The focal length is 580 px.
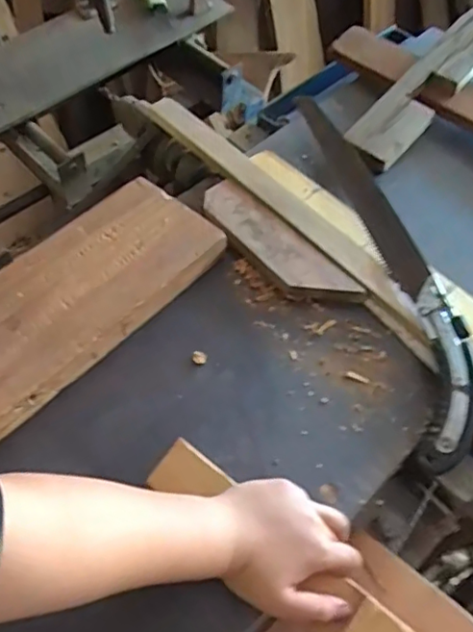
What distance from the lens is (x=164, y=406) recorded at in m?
0.585

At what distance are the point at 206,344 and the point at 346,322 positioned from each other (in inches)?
6.15

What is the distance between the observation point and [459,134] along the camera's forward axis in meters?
0.781

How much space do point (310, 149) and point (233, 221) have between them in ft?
0.589

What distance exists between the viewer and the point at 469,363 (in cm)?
59.5

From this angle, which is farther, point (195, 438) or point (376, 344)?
point (376, 344)

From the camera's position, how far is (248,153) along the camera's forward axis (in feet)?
2.535

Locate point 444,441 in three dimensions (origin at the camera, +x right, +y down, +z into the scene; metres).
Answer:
(0.195, 0.117, 0.573)

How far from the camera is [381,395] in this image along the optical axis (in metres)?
0.607

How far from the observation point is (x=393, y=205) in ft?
2.429

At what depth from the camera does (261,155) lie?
2.511 ft

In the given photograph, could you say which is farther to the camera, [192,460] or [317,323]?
[317,323]

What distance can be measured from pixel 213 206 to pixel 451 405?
1.107ft

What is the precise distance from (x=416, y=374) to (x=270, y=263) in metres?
0.193

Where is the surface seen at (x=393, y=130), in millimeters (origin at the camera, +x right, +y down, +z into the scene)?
(208, -246, 768)

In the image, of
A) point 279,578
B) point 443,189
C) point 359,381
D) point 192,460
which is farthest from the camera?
point 443,189

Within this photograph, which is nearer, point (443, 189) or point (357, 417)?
point (357, 417)

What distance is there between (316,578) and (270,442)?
13.4 centimetres

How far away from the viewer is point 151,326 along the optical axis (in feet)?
2.107

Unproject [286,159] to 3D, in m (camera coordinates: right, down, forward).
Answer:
(0.067, -0.214, 0.785)

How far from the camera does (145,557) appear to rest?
0.373 m

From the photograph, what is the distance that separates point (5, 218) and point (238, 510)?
2.211 ft

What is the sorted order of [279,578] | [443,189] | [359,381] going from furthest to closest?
[443,189] → [359,381] → [279,578]
